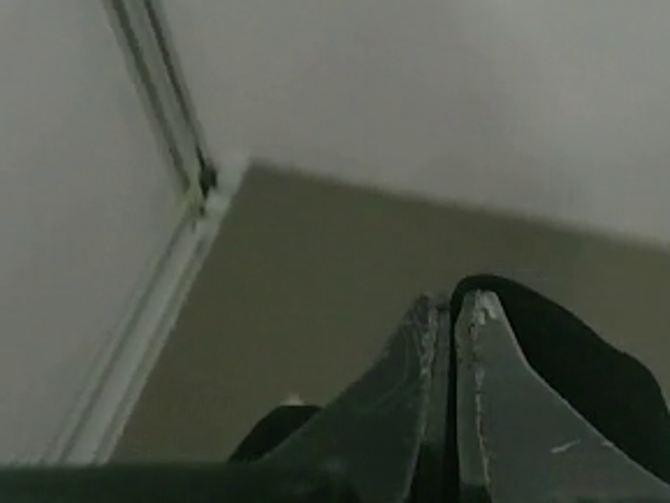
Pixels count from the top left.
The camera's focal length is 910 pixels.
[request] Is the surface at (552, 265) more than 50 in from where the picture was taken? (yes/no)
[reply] no
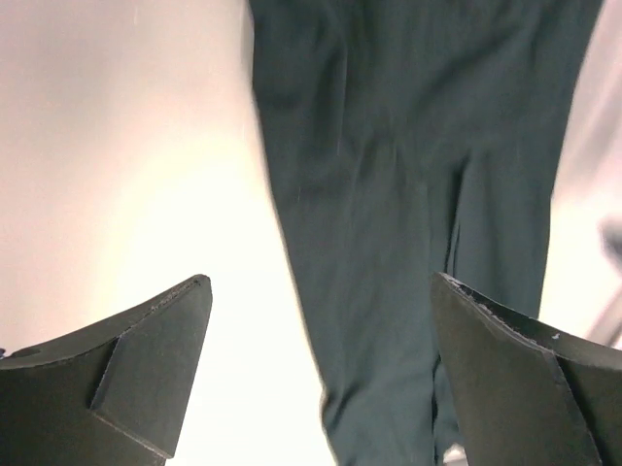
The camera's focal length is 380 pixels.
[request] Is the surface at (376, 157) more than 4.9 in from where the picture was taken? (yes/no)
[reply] yes
